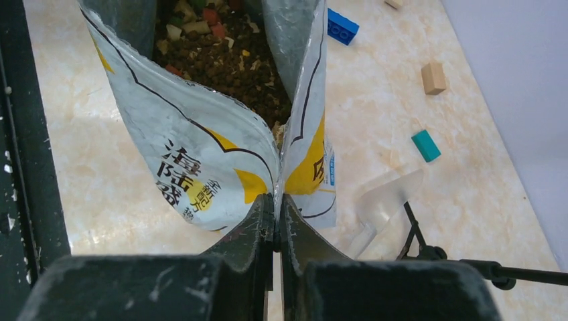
Which one is closer to the lens, the point at 538,268 or the point at 303,164, in this image? Reply in plain English. The point at 303,164, I think.
What's the camera depth reading for the point at 360,168? Roughly is fine. Reply in plain English. Roughly 447mm from the viewpoint.
How far away does the point at 329,232 sit from the point where this was shot? Roughly is fine. Reply in plain English. About 411mm.
Compute the norm of the vector from the point at 382,214 to the point at 360,168. Roughly is fine. Reply in plain English. 76mm
Compare the depth of the point at 112,192 and the point at 382,214. Which is farther? Reply in plain English. I'd go with the point at 382,214.
